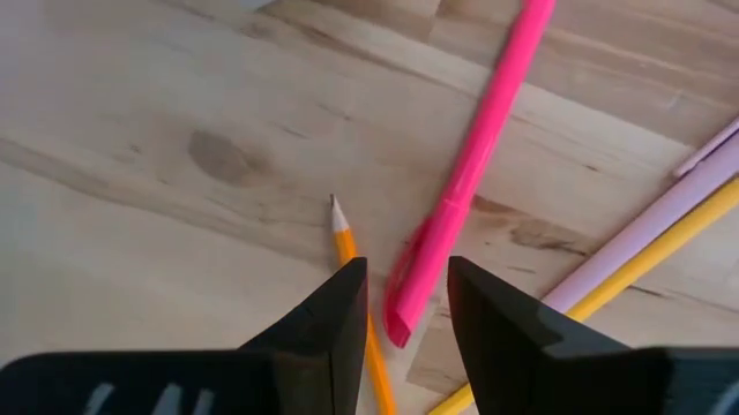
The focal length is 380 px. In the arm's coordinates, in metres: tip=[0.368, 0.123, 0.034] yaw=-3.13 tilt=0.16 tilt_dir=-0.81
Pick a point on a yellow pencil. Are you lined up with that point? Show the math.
Yellow pencil: at (342, 231)
Going straight down, the gripper lands at: (413, 229)
Gap right in the image: about -0.028 m
Gap up in the image: about -0.001 m
Image right, in the arm's axes = (cos(yaw), sin(yaw)) = (cos(-3.13), sin(-3.13)) = (-1.000, -0.012)
Image up, in the arm's axes = (-sin(yaw), cos(yaw)) = (0.012, -1.000)
Move = gap right * image right + gap up * image up = -0.028 * (-1.000, -0.012) + (-0.001) * (0.012, -1.000) = (0.028, 0.001) m
Target = tip + move = (0.368, 0.123) + (0.028, 0.001) = (0.396, 0.124) m
Length of the move = sqrt(0.028^2 + 0.001^2) = 0.028 m
Lined up (within 0.02 m)? 0.028 >= 0.02, so no
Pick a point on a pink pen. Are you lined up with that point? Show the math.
Pink pen: at (424, 257)
Going straight down, the gripper lands at: (413, 229)
Gap right in the image: about 0.005 m
Gap up in the image: about -0.011 m
Image right, in the arm's axes = (cos(yaw), sin(yaw)) = (cos(-3.13), sin(-3.13)) = (-1.000, -0.012)
Image up, in the arm's axes = (-sin(yaw), cos(yaw)) = (0.012, -1.000)
Move = gap right * image right + gap up * image up = 0.005 * (-1.000, -0.012) + (-0.011) * (0.012, -1.000) = (-0.005, 0.011) m
Target = tip + move = (0.368, 0.123) + (-0.005, 0.011) = (0.363, 0.134) m
Length of the move = sqrt((-0.005)^2 + 0.011^2) = 0.012 m
Lined up (within 0.02 m)? 0.012 < 0.02, so yes
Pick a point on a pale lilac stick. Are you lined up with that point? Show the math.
Pale lilac stick: at (714, 171)
Going straight down, the gripper lands at: (413, 229)
Gap right in the image: about 0.109 m
Gap up in the image: about 0.025 m
Image right, in the arm's axes = (cos(yaw), sin(yaw)) = (cos(-3.13), sin(-3.13)) = (-1.000, -0.012)
Image up, in the arm's axes = (-sin(yaw), cos(yaw)) = (0.012, -1.000)
Move = gap right * image right + gap up * image up = 0.109 * (-1.000, -0.012) + 0.025 * (0.012, -1.000) = (-0.109, -0.026) m
Target = tip + move = (0.368, 0.123) + (-0.109, -0.026) = (0.259, 0.097) m
Length of the move = sqrt((-0.109)^2 + (-0.026)^2) = 0.112 m
Lined up (within 0.02 m)? 0.112 >= 0.02, so no
